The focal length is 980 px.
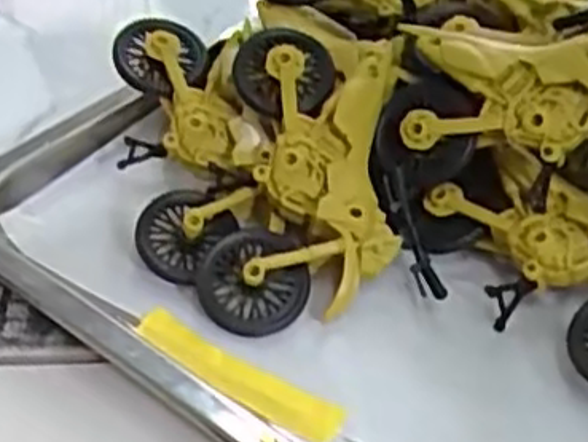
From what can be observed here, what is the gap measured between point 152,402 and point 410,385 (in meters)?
0.083

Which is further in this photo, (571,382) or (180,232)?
(180,232)

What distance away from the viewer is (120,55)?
15.09 inches

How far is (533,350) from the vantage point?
33.1 cm

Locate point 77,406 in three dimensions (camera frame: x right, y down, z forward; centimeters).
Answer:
(-7.0, 6.0, 31.4)

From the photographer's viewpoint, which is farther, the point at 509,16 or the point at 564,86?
the point at 509,16

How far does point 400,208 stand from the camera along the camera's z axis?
349 millimetres

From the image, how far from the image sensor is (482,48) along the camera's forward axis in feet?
1.135

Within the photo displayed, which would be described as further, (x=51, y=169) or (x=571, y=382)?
(x=51, y=169)

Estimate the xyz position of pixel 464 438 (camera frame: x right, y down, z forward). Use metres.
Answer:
(0.052, 0.066, 0.304)

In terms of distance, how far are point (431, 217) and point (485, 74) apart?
0.055m

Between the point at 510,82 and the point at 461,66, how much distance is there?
0.018 metres

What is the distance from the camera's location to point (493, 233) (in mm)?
351

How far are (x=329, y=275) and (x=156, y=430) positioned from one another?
0.080 m

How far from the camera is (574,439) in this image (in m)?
0.301

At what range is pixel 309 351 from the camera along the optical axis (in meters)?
0.326

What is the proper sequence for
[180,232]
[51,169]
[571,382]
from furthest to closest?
[51,169]
[180,232]
[571,382]

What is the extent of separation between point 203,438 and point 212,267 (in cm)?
6.1

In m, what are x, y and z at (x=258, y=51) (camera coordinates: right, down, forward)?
(-0.014, -0.065, 0.376)

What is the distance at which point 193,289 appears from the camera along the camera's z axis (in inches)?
13.37

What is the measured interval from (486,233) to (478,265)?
1.3cm

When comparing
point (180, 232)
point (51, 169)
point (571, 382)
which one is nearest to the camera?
point (571, 382)

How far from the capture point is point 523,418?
0.310 metres
